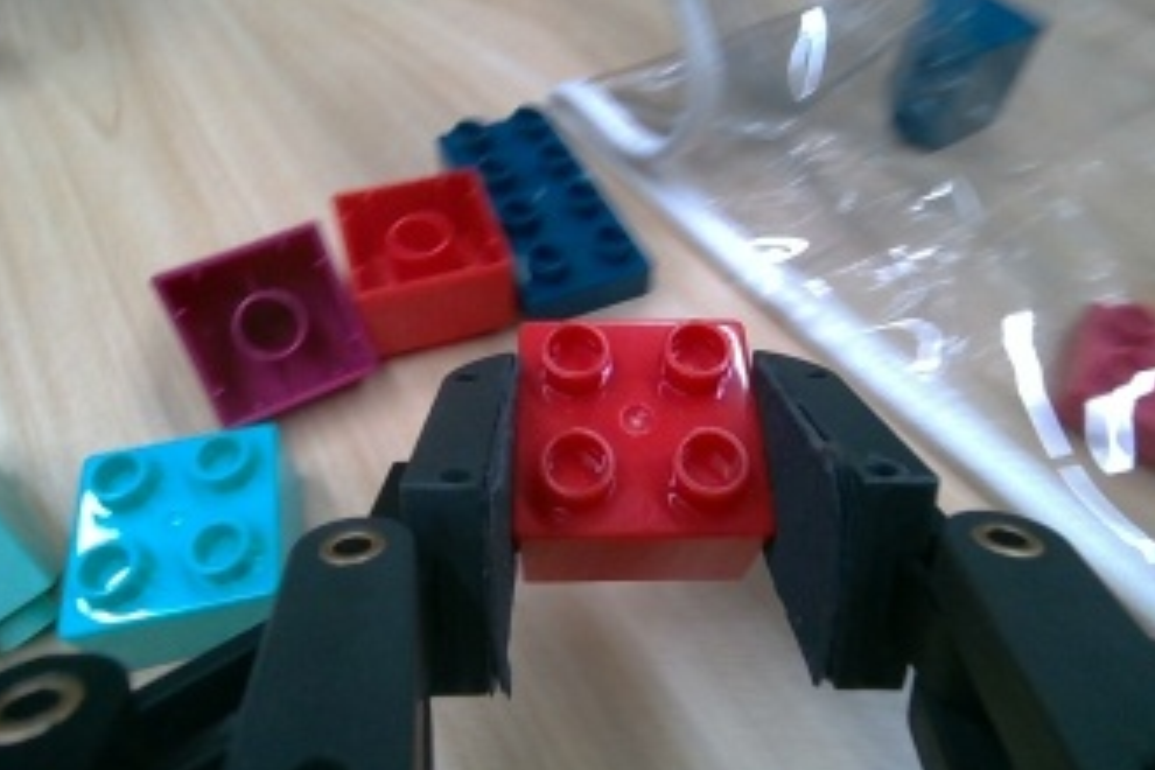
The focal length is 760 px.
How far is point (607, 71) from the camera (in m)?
0.23
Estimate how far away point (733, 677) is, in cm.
12.9
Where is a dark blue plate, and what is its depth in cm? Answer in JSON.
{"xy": [544, 208], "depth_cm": 18.2}
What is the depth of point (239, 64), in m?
0.23
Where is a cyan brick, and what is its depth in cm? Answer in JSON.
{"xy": [173, 530], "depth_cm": 12.2}
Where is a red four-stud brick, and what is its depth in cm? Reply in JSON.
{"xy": [638, 442], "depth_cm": 9.5}
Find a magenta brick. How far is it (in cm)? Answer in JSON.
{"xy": [267, 320], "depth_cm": 14.9}
